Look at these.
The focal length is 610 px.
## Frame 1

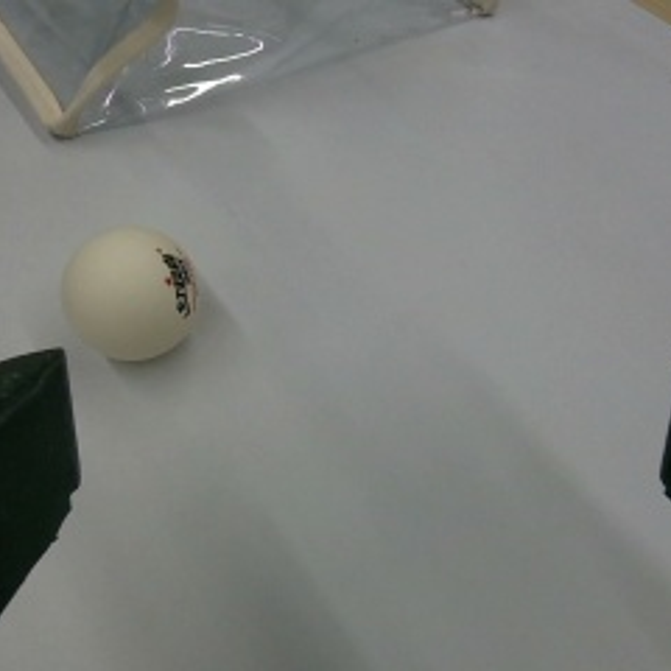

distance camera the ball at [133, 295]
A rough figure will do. About 16cm
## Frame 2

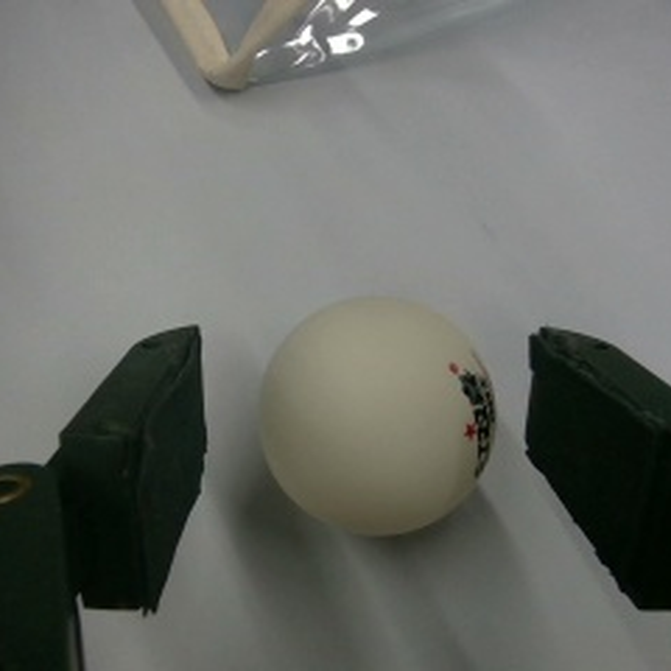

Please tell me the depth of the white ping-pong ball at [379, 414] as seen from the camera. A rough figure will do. About 9cm
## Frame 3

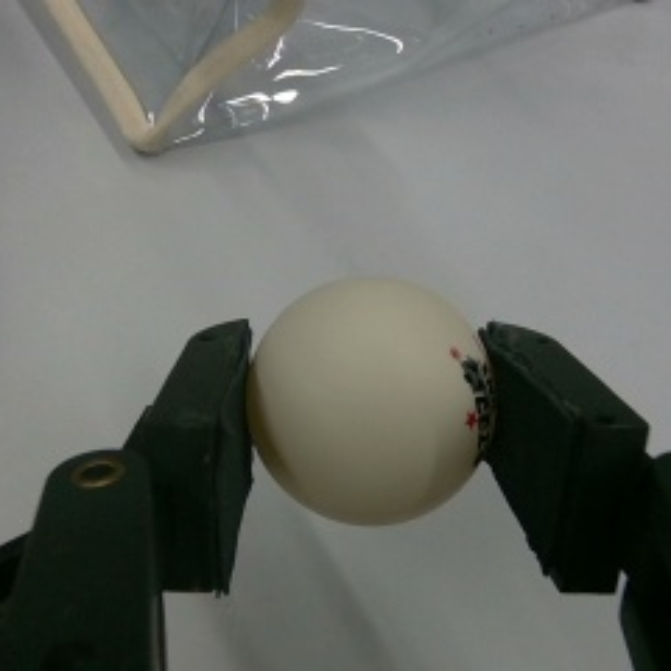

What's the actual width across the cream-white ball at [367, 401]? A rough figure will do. About 3cm
